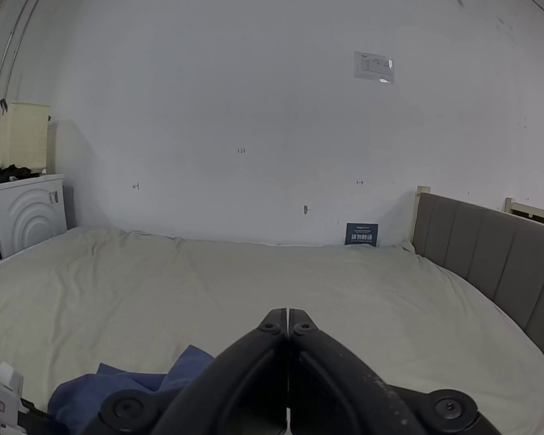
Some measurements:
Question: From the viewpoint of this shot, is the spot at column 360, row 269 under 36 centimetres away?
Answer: no

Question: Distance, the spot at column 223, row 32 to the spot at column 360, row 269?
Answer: 137.1 centimetres

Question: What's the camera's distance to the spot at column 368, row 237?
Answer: Estimated at 116.8 centimetres.

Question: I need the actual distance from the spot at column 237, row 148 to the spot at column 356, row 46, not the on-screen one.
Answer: Around 85.1 centimetres, point to point.

